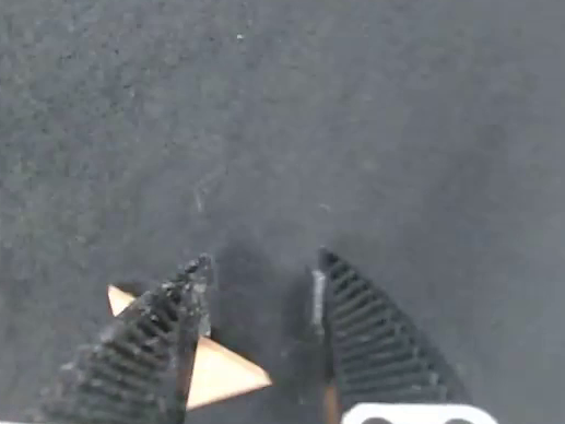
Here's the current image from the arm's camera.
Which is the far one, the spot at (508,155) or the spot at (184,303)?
spot at (508,155)
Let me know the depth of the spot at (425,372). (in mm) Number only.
91
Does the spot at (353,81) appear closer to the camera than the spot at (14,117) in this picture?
No
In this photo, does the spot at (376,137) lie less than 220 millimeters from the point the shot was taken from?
Yes
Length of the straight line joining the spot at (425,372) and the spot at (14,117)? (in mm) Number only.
110
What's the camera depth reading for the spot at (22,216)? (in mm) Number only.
124
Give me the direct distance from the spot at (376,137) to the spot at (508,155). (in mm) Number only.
51
